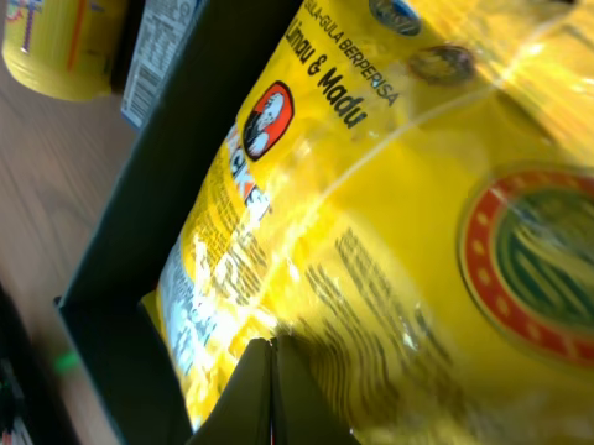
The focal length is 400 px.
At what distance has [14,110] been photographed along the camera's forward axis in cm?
34.3

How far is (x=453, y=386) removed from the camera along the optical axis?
0.072 m

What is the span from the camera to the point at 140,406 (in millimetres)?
150

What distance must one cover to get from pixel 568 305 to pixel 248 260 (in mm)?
65

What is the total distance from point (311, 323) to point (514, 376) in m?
0.038

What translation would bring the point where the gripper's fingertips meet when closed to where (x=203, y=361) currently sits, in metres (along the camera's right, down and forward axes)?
(-0.020, 0.006, 0.021)

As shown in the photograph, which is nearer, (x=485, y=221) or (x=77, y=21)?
(x=485, y=221)

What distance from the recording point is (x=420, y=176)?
0.073 metres

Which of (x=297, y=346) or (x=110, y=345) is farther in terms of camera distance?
(x=110, y=345)

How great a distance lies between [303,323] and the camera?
0.291 ft

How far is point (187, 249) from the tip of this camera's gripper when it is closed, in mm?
48

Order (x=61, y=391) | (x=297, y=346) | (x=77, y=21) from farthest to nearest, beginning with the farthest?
(x=61, y=391)
(x=77, y=21)
(x=297, y=346)

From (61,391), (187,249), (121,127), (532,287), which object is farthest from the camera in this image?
(61,391)

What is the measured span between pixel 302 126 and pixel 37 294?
37.4 cm

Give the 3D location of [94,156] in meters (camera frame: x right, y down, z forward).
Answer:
(-0.141, -0.046, 0.268)

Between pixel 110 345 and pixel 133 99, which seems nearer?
pixel 110 345

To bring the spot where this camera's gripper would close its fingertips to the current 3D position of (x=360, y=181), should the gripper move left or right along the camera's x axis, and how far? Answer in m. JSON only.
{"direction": "right", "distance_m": 0.020}

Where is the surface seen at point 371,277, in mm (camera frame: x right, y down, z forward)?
(14, 10, 78)

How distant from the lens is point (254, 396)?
68 mm

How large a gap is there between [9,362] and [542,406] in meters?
0.450

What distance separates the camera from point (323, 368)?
0.285 feet

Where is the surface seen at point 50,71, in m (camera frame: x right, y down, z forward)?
(-0.131, -0.081, 0.202)

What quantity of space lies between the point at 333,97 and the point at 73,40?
182 mm

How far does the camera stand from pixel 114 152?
0.253m

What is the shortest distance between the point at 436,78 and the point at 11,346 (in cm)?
46.2

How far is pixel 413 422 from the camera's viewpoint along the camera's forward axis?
77mm

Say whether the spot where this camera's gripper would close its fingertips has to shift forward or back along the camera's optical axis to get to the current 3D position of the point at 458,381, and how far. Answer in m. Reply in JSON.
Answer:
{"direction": "back", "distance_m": 0.024}
